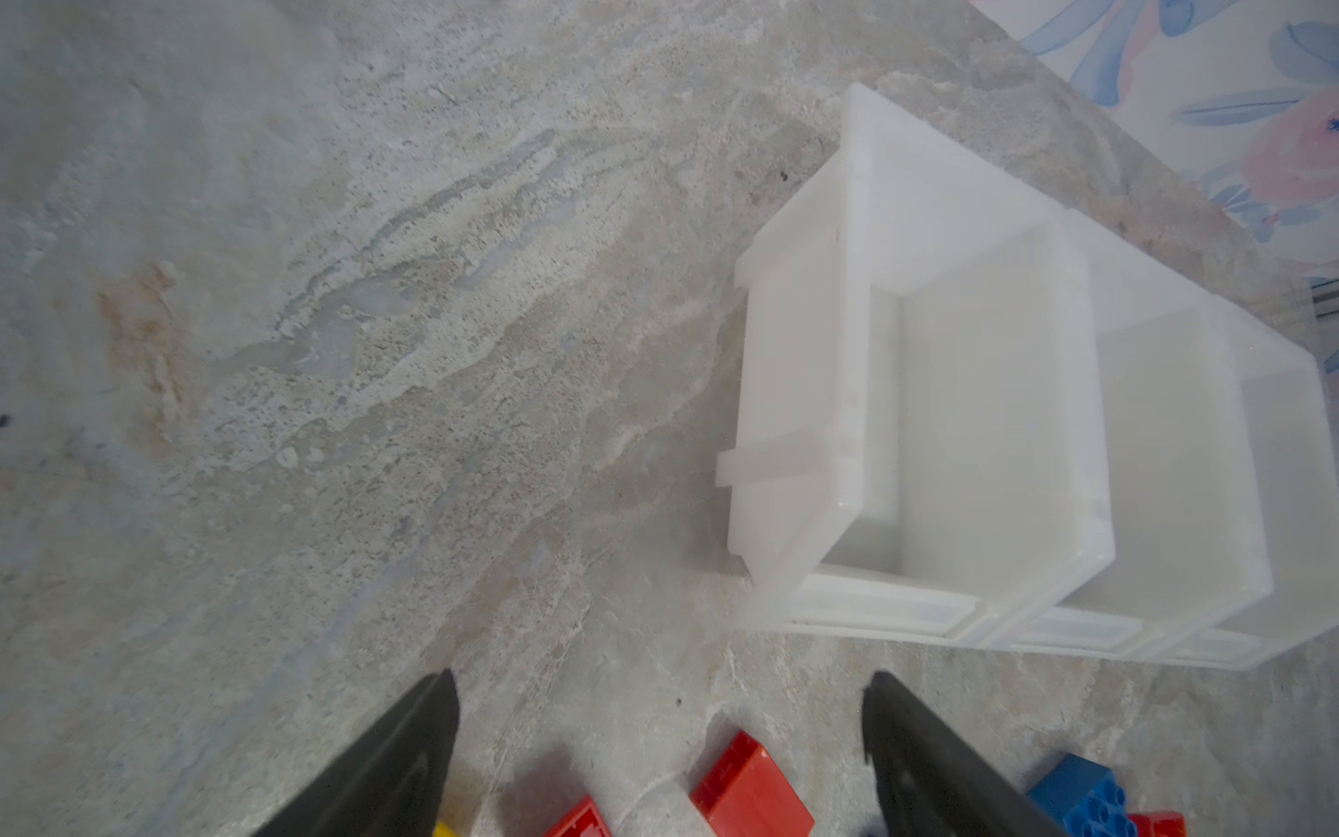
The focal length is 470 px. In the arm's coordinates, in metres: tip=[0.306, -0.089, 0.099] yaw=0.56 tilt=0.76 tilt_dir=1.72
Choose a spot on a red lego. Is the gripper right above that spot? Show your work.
Red lego: pixel (746, 800)
Where the gripper would land: (568, 626)
Offset right in the image ≈ 0.067 m
Offset up in the image ≈ -0.059 m
Image right, in the arm's axes = (cos(yaw), sin(yaw)) = (cos(0.56), sin(0.56)) = (0.847, 0.531)
Image up, in the arm's axes = (-sin(yaw), cos(yaw)) = (-0.531, 0.847)
Move = offset right × image right + offset up × image up = 0.067 × (0.847, 0.531) + (-0.059) × (-0.531, 0.847) = (0.088, -0.014) m
New position = tip + move = (0.306, -0.089) + (0.088, -0.014) = (0.394, -0.103) m
Distance to move = √(0.088² + (-0.014)²) = 0.089 m
Lined up (within 0.02 m)? 0.089 ≥ 0.02, so no
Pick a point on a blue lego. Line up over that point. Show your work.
Blue lego: pixel (1081, 797)
Where the gripper would land: (568, 626)
Offset right in the image ≈ 0.261 m
Offset up in the image ≈ -0.090 m
Image right, in the arm's axes = (cos(yaw), sin(yaw)) = (cos(0.56), sin(0.56)) = (0.847, 0.531)
Image up, in the arm's axes = (-sin(yaw), cos(yaw)) = (-0.531, 0.847)
Move = offset right × image right + offset up × image up = 0.261 × (0.847, 0.531) + (-0.090) × (-0.531, 0.847) = (0.269, 0.062) m
New position = tip + move = (0.306, -0.089) + (0.269, 0.062) = (0.575, -0.027) m
Distance to move = √(0.269² + 0.062²) = 0.276 m
Already lined up (within 0.02 m)? 0.276 ≥ 0.02, so no
